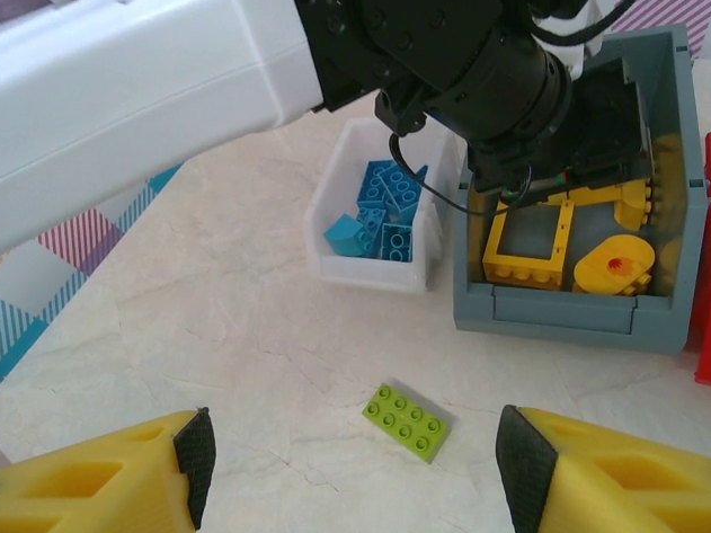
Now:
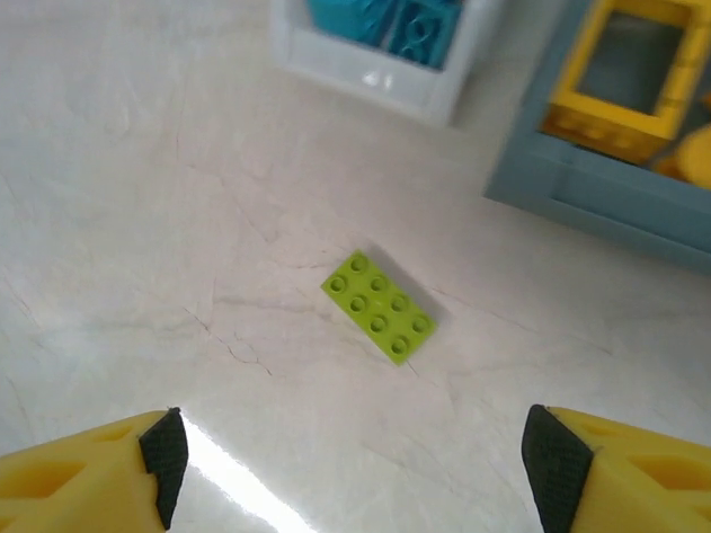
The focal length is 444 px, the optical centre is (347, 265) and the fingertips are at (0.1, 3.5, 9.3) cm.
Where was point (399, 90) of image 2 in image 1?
[391, 278]
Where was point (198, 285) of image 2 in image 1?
[279, 433]
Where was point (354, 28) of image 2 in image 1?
[358, 248]
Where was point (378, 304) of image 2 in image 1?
[402, 417]
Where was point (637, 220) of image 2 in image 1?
[552, 322]
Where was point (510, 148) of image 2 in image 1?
[457, 294]
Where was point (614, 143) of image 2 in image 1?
[536, 280]
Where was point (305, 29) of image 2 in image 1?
[329, 255]
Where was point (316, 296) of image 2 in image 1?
[362, 425]
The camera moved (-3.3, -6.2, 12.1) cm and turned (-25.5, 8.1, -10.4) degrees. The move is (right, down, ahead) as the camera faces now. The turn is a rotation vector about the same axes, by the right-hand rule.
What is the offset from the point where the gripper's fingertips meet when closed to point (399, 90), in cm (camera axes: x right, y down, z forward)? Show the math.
Same point in image 1: (391, 278)
Lens distortion: small
With the camera's turn undone = (391, 278) rotated by (25.5, -8.1, 10.4) degrees = (344, 73)
Disparity in x = 344 - 399 = -55 px
Pixels from centre = 344 - 347 = -3 px
Depth = (focal length * move right - pixels from centre * move ahead) / disparity = (444 * (-3.3) - (-3) * 12.1) / (-55) = (-1465.2 - (-36.3)) / (-55) = -1428.9 / (-55) = 26.0 cm
Right of the camera = (x - centre x) * depth / focal length = (399 - 347) * 26.0 / 444 = 3.0 cm
Down from the camera = (y - centre y) * depth / focal length = (90 - 265) * 26.0 / 444 = -10.2 cm
Offset = (right, down, depth) - fingertips = (3.0, -10.2, 26.0) - (0.1, 3.5, 9.3) = (2.9, -13.7, 16.7) cm
Between the fingers? no
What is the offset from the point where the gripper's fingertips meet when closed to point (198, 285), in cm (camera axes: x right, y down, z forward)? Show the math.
Same point in image 1: (279, 433)
Lens distortion: small
With the camera's turn undone = (279, 433) rotated by (25.5, -8.1, 10.4) degrees = (207, 210)
Disparity in y = 210 - 285 = -75 px
Pixels from centre = 210 - 265 = -55 px
Depth = (focal length * move down - pixels from centre * move ahead) / disparity = (444 * (-6.2) - (-55) * 12.1) / (-75) = (-2752.8 - (-665.5)) / (-75) = -2087.3 / (-75) = 27.8 cm
Right of the camera = (x - centre x) * depth / focal length = (198 - 347) * 27.8 / 444 = -9.3 cm
Down from the camera = (y - centre y) * depth / focal length = (285 - 265) * 27.8 / 444 = 1.3 cm
Offset = (right, down, depth) - fingertips = (-9.3, 1.3, 27.8) - (0.1, 3.5, 9.3) = (-9.4, -2.2, 18.5) cm
Between the fingers? no
